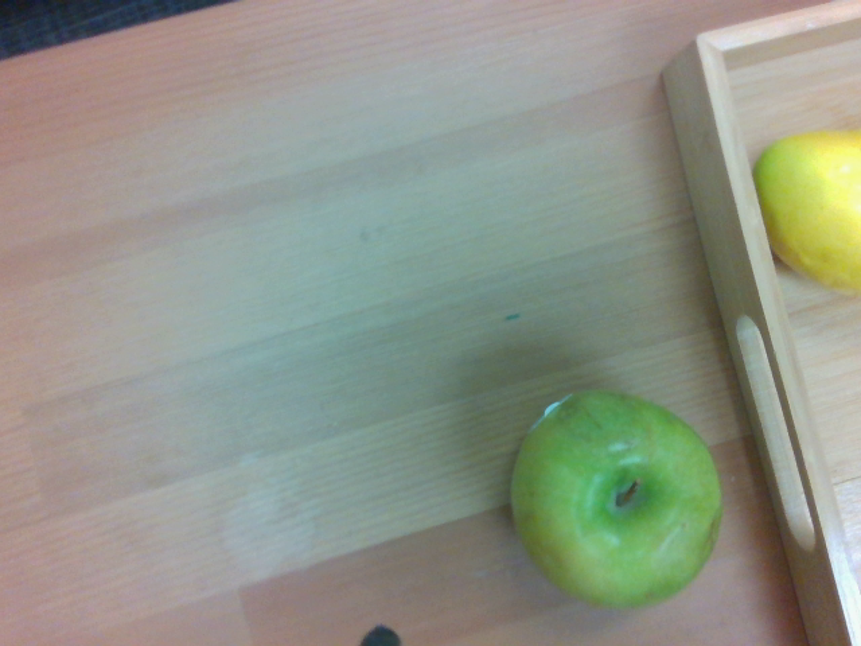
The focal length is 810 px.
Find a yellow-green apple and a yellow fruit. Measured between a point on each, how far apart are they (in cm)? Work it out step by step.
Yellow-green apple: at (616, 498), depth: about 24.6 cm
Yellow fruit: at (813, 206), depth: about 27.3 cm
Offset in the image plane: about 11.5 cm
Depth offset = 27.3 - 24.6 = 2.7 cm
Distance = sqrt(offset in the image plane^2 + depth offset^2) = sqrt(11.5^2 + 2.7^2) = 11.8 cm
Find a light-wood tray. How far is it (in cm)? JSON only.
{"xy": [754, 365], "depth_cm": 28.6}
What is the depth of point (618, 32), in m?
0.303
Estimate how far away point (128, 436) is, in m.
0.285
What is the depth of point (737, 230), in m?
0.270
